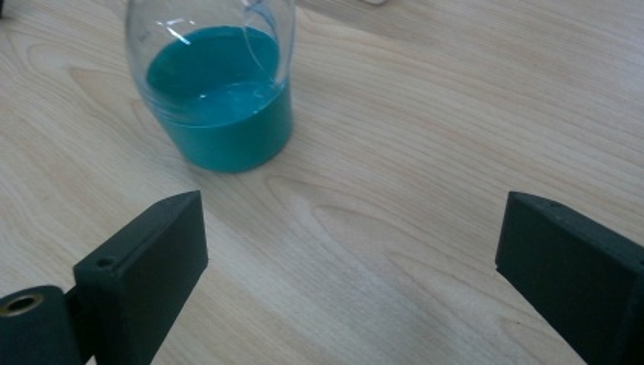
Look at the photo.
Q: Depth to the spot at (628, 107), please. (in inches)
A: 7.2 inches
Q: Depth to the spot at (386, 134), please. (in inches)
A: 6.9 inches
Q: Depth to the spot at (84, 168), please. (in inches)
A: 6.6 inches
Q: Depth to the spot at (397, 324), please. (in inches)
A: 5.1 inches
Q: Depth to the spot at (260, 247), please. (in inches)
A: 5.7 inches
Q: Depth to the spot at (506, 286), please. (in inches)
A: 5.3 inches
